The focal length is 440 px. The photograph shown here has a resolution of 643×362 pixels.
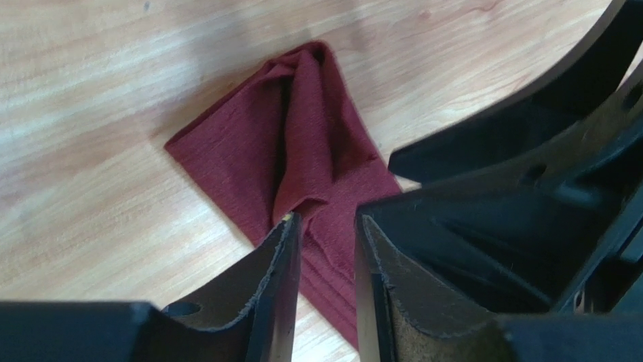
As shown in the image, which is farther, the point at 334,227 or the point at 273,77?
the point at 334,227

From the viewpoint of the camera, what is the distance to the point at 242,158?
21.7 centimetres

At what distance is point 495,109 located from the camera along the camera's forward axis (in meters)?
0.177

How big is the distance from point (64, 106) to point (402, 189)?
0.182 metres

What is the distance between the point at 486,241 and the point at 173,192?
0.461 feet

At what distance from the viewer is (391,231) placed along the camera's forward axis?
172mm

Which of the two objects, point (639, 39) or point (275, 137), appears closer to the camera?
point (639, 39)

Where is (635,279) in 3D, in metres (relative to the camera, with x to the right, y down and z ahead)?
(0.094, 0.029, 0.129)

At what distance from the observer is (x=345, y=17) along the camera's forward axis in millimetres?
241

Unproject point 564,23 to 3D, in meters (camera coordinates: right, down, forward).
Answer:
(0.198, -0.128, 0.349)

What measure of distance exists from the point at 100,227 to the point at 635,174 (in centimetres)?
20.0

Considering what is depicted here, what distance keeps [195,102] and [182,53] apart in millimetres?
23

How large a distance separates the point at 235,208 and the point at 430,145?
0.098 meters

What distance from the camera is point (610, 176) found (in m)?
0.117

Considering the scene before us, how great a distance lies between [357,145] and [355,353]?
0.147m

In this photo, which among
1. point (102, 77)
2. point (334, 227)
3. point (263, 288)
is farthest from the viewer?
point (334, 227)

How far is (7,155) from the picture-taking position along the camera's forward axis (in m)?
0.173

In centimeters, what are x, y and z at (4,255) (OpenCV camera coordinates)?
(-12.8, 3.0, 17.9)

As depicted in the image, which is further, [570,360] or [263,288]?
[263,288]

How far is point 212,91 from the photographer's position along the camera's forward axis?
21.0 cm

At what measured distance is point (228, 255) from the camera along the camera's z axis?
23.3 centimetres

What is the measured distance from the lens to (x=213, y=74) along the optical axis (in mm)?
209

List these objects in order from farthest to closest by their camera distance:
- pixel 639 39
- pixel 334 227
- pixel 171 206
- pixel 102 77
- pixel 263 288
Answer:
1. pixel 334 227
2. pixel 171 206
3. pixel 102 77
4. pixel 639 39
5. pixel 263 288
